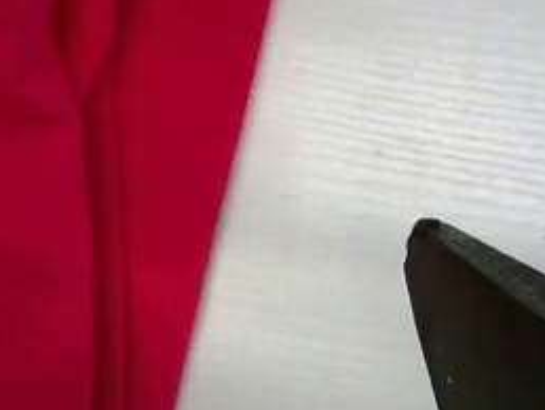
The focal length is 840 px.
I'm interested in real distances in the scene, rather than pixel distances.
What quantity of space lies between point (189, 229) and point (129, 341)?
31mm

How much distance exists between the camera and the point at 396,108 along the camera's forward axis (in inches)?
8.53

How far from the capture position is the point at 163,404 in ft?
0.701

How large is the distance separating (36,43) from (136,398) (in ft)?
0.304

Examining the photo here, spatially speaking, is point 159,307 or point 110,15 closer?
point 110,15

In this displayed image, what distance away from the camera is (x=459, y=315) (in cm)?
12.9

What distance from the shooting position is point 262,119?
8.36 inches

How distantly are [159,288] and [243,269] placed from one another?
0.023 meters

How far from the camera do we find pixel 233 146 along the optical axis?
20.7cm

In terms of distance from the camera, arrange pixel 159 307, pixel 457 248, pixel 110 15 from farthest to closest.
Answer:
pixel 159 307 > pixel 110 15 > pixel 457 248

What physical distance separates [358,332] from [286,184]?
4.2 cm

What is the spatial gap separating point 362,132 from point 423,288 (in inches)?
3.04

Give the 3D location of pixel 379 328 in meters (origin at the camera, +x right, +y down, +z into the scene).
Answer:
(0.026, 0.031, 0.223)

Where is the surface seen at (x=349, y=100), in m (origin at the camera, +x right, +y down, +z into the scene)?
(0.019, -0.027, 0.215)

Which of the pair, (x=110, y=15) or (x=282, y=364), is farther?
(x=282, y=364)

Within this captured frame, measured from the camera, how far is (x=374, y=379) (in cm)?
22.5

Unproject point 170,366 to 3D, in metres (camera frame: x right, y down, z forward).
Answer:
(-0.026, 0.040, 0.212)

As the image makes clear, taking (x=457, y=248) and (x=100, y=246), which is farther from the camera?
(x=100, y=246)

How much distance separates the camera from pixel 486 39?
0.714 ft

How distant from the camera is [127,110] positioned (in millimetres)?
201

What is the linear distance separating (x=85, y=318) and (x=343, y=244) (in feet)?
0.226

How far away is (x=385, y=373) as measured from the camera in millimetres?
225

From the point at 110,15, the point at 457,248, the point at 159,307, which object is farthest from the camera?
the point at 159,307
